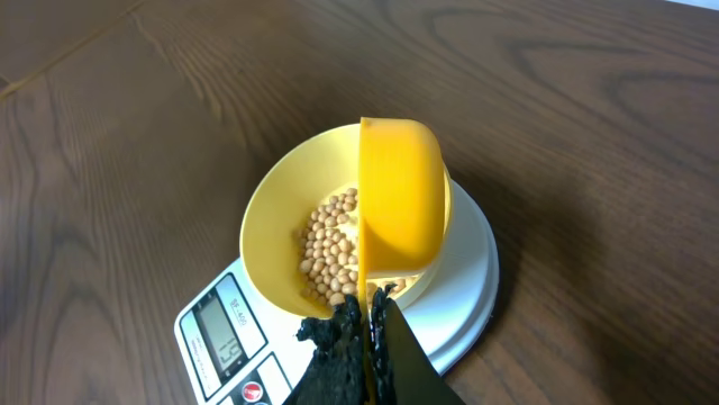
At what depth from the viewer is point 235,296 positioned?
25.9cm

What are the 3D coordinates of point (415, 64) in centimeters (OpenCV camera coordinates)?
(6.0, -13.7, 36.8)

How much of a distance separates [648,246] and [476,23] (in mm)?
268

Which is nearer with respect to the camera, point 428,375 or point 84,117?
point 428,375

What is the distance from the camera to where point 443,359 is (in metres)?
0.19

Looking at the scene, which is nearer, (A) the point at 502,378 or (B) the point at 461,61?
(A) the point at 502,378

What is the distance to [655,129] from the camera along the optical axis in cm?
25.1

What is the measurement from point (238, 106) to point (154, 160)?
115mm

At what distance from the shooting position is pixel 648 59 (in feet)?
0.93

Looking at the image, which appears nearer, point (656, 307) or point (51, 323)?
point (656, 307)

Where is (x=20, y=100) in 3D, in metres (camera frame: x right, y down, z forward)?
(-0.605, -0.180, 0.652)

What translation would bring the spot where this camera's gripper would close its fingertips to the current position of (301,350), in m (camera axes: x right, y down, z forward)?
(-0.033, 0.056, 0.125)

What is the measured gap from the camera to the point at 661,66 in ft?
0.91

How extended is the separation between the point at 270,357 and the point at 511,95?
0.904 ft

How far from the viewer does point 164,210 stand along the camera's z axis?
365 mm

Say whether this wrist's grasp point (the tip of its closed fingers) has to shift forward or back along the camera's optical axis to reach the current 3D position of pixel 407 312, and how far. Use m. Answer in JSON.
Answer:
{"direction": "forward", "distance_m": 0.102}

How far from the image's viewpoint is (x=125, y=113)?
504 mm

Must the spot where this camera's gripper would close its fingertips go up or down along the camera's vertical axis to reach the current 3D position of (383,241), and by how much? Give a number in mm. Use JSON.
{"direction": "up", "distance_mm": 23}

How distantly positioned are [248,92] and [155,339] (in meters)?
0.28

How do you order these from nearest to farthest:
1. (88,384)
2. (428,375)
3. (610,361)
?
(428,375)
(610,361)
(88,384)

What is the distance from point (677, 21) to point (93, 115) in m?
0.69

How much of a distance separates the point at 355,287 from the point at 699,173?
0.23m

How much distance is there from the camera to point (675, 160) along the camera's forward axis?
0.23 meters

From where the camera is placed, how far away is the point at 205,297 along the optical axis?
0.27m

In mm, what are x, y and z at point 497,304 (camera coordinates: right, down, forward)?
(86, 63, 222)

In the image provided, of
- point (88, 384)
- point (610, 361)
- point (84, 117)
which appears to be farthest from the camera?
point (84, 117)

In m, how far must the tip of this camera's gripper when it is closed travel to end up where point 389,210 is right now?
0.04
